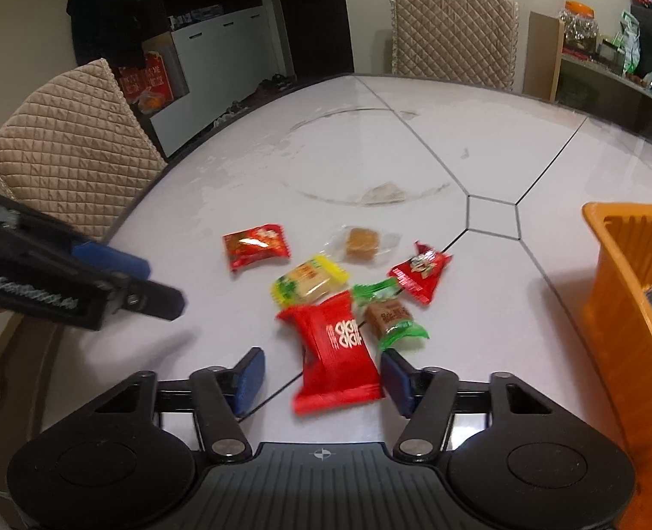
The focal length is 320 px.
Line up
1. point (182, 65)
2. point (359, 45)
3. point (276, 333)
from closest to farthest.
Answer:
1. point (276, 333)
2. point (359, 45)
3. point (182, 65)

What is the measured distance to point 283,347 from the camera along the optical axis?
18.5 centimetres

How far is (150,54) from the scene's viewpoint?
1.558 meters

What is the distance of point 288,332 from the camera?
192 millimetres

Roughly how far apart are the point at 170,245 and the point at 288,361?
162 mm

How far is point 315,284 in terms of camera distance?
199mm

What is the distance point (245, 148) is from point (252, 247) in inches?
7.79

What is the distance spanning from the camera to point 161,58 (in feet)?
5.273

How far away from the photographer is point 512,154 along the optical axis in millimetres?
296

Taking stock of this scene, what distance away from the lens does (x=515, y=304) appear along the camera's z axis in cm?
18.2

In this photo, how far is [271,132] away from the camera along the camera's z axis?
15.14 inches

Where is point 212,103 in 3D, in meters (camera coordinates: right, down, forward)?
(-0.853, -1.232, 2.104)

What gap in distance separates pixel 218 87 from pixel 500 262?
2518 millimetres

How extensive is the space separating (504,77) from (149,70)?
80.81 inches

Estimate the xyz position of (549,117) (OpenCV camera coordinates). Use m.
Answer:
(0.342, -0.229, 0.366)

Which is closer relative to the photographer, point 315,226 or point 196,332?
point 196,332

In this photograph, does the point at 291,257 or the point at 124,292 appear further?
the point at 291,257
